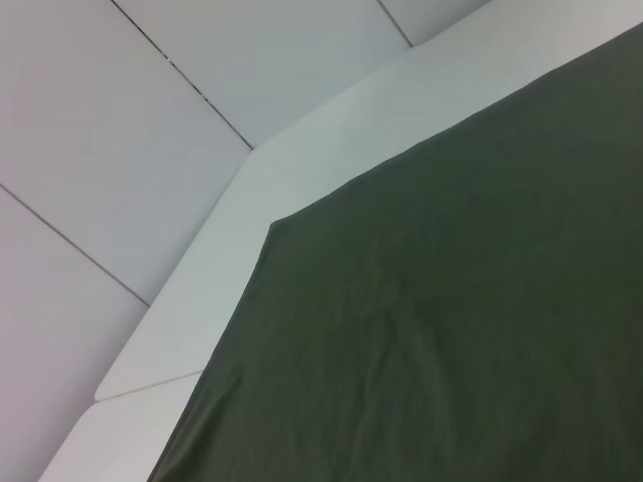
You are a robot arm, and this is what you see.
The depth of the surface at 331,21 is 36.6 inches.
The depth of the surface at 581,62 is 22.2 inches.
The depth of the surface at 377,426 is 16.1 inches.
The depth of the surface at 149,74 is 40.8 inches.
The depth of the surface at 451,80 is 29.3 inches.
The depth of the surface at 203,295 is 32.3 inches.
